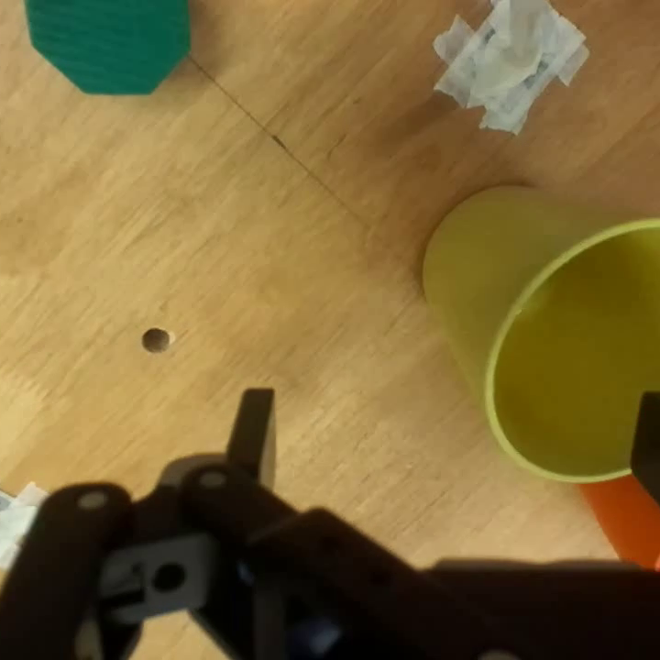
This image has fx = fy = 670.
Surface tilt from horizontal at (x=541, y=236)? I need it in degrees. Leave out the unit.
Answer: 82
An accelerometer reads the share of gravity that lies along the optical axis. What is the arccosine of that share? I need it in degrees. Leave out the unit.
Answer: 28
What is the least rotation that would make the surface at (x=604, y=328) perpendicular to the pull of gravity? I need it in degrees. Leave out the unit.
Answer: 84
